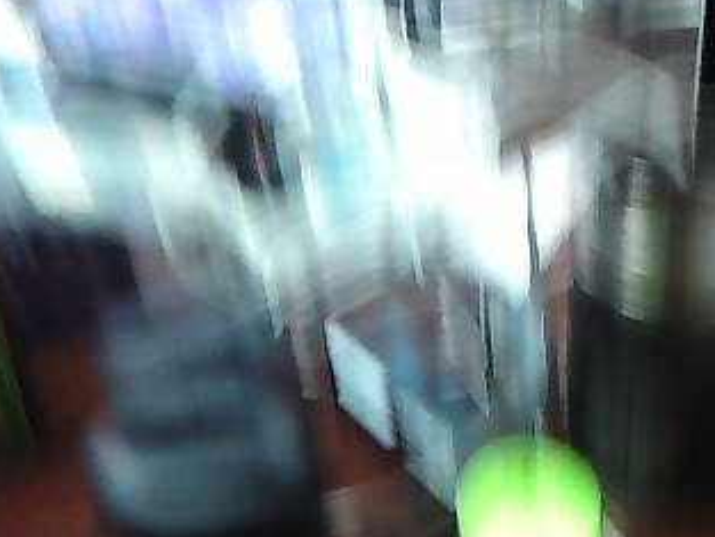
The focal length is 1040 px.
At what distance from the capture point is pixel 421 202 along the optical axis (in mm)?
689

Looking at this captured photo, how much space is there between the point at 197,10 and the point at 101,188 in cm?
39.3

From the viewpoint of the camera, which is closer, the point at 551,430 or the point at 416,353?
the point at 551,430

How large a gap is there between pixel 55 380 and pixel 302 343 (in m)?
0.144

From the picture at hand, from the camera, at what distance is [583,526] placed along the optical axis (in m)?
0.363

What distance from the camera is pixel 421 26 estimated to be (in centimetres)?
92.1

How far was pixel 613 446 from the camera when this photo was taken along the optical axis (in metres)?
0.453

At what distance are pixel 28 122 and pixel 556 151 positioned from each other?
1.203 feet

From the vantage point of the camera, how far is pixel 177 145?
0.645 meters

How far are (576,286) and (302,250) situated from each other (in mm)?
252

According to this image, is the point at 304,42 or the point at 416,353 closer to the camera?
the point at 416,353

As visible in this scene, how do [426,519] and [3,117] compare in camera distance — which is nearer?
[426,519]

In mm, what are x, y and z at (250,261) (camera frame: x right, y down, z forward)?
(-67, -4, 649)

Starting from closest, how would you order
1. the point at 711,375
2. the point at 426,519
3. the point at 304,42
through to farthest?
the point at 711,375
the point at 426,519
the point at 304,42

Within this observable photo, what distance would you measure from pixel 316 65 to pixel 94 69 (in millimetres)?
188

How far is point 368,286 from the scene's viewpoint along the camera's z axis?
1.924ft

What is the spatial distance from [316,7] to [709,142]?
0.529 meters

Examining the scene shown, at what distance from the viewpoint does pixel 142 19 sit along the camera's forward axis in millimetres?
931

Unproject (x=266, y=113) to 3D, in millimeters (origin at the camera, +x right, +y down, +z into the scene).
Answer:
(-63, -107, 714)

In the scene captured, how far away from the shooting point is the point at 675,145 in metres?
0.434

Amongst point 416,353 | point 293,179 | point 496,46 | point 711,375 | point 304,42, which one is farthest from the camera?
point 496,46

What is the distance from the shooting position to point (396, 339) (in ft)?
1.808

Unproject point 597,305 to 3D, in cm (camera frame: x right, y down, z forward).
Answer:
(9.9, 1.5, 42.3)
